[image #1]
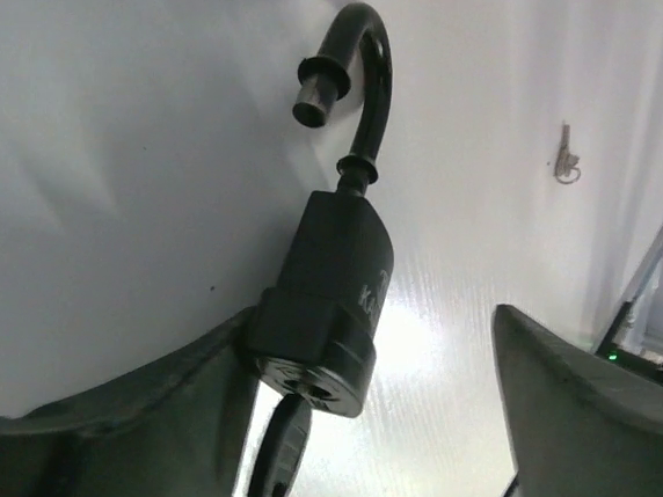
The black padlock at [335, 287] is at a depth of 12 centimeters.
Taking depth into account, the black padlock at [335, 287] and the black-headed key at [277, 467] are 5 centimeters apart.
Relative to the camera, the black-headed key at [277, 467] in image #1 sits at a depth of 13 centimeters.
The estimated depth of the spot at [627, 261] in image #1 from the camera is 58 centimeters.
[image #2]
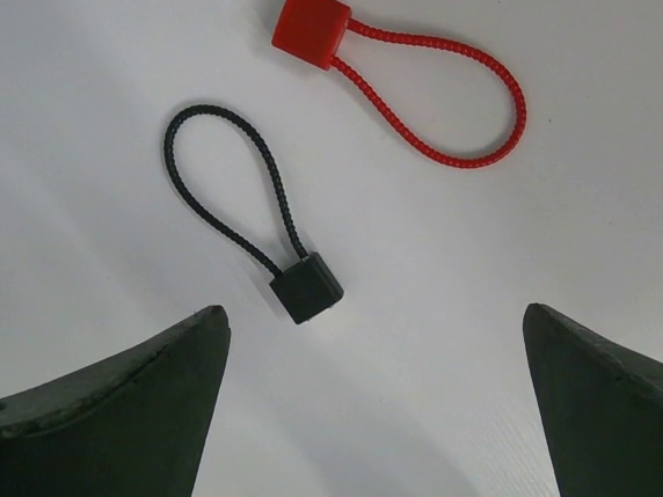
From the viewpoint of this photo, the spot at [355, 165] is 29 centimeters away.
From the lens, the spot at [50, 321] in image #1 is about 11 centimeters away.
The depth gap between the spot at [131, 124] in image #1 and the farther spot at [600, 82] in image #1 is 20 centimeters.
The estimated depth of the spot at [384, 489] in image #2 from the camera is 36 centimeters.
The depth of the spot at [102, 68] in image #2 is 30 centimeters.
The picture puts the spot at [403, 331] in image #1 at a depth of 22 centimeters.
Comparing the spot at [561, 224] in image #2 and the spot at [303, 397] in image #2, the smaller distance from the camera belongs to the spot at [561, 224] in image #2.
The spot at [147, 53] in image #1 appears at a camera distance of 11 centimeters.
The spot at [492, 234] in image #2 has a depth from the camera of 29 centimeters.
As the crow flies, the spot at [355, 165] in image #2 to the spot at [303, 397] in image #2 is 16 centimeters.
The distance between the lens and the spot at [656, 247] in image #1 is 68 centimeters.
